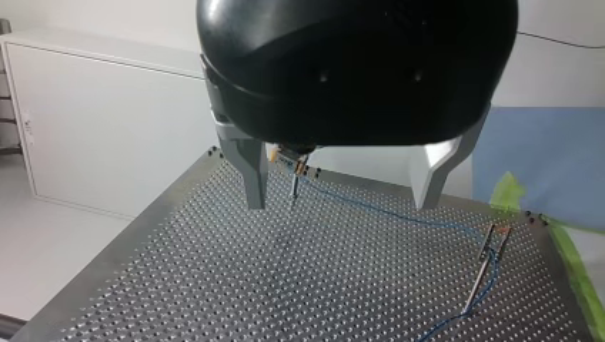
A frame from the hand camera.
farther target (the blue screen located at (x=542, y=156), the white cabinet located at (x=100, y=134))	The white cabinet
